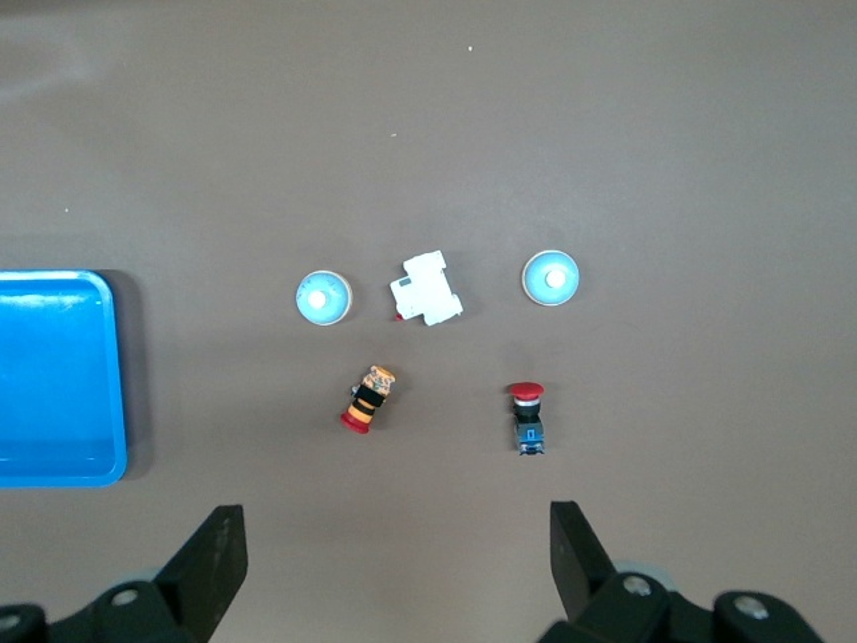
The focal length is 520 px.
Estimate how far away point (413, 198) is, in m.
0.600
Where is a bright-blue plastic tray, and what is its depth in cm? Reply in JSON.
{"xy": [54, 378], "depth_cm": 63.7}
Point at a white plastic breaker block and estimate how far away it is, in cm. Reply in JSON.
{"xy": [426, 290], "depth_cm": 57.6}
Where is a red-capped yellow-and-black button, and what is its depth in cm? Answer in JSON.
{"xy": [367, 399], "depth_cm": 60.0}
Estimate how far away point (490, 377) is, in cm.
61.8
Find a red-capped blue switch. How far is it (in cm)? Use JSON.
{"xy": [528, 417], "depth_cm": 59.1}
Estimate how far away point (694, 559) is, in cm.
63.0
